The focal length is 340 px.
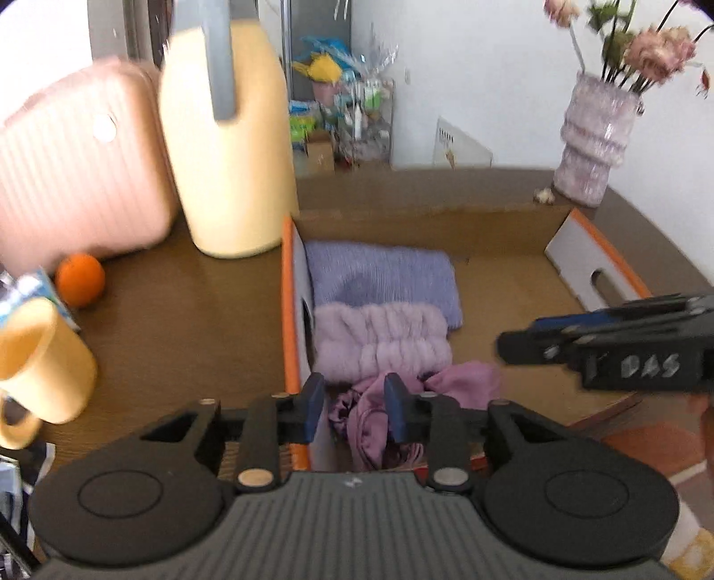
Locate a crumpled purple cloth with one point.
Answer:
(379, 411)

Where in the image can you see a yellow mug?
(35,357)

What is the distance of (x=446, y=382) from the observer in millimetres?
207

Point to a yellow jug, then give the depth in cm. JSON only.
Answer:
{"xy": [227, 143], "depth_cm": 27.1}

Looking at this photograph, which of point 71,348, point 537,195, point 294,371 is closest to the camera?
point 294,371

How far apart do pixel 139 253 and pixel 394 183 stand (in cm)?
38.3

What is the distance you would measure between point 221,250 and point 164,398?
182mm

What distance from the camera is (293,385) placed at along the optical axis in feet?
0.583

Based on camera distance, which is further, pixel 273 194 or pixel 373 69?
pixel 373 69

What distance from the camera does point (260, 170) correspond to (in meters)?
0.306

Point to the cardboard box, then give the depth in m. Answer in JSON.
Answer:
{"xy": [512, 286], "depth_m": 0.336}

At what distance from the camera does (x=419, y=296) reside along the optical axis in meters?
0.284

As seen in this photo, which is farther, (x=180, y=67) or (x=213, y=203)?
(x=213, y=203)

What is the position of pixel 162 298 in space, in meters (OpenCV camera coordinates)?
(-0.208, 0.001, 0.319)

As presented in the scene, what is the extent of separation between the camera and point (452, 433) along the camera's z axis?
76mm

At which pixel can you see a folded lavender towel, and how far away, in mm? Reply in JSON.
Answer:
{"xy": [379, 277], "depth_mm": 280}

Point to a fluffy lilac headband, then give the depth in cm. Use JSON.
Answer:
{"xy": [379, 339], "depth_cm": 23.3}

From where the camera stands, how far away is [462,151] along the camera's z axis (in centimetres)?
121.9

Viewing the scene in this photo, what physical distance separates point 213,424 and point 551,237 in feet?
1.366

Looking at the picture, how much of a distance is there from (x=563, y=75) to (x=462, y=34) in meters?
0.573

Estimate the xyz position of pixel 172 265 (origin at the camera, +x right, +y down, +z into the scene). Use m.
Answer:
(-0.217, -0.039, 0.356)

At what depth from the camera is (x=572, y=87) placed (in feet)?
2.067

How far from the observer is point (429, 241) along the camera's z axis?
33.8 cm
